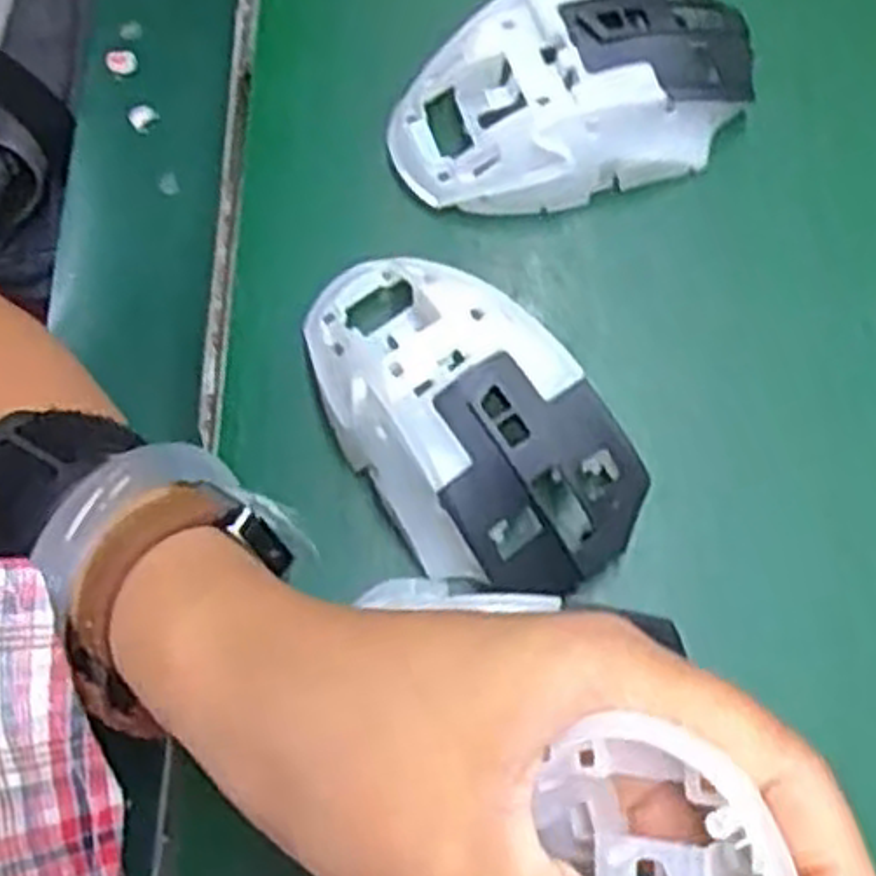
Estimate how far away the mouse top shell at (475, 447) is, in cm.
32.7
